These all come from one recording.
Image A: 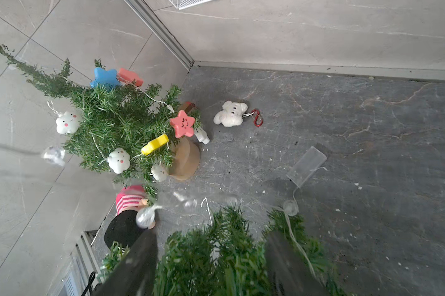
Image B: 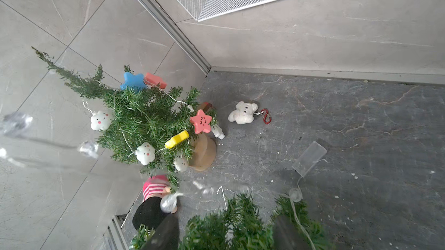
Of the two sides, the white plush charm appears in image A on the left.
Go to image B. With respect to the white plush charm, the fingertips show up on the right side of the frame.
